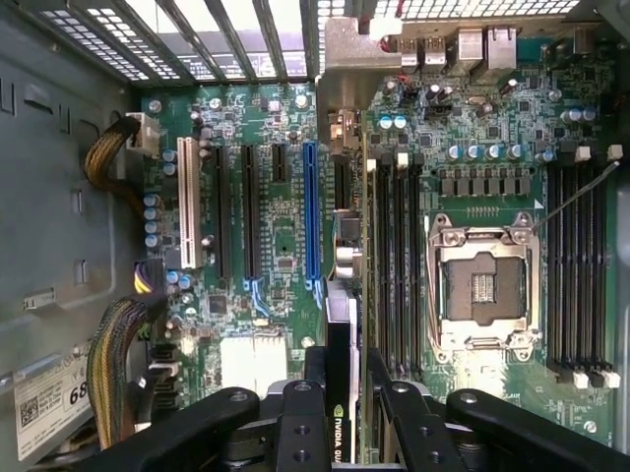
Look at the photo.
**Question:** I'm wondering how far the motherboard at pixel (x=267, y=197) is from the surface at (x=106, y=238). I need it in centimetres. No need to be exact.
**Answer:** approx 10cm

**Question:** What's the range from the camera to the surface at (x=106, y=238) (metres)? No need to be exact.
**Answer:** Roughly 0.23m.

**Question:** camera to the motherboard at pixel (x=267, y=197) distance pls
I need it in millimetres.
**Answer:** Approximately 263mm.

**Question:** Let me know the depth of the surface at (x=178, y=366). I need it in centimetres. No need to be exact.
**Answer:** 27cm from the camera.

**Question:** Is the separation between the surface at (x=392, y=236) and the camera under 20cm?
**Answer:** no

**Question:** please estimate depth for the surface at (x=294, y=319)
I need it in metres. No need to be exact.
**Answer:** The surface at (x=294, y=319) sits about 0.27m away.

